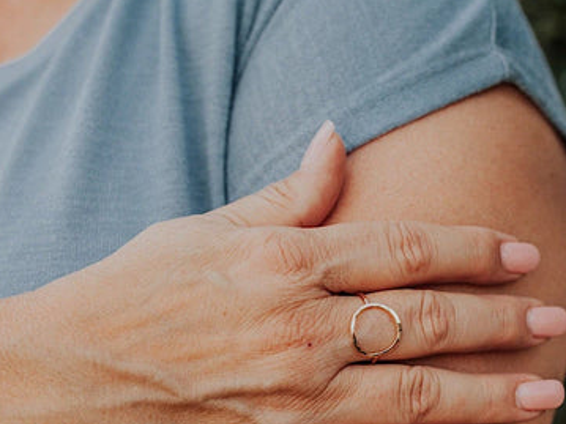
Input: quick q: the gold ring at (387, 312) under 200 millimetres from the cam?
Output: No
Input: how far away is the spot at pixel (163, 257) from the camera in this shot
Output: 407 millimetres
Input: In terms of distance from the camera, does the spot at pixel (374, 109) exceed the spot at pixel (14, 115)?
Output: No
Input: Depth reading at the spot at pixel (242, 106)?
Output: 454 millimetres
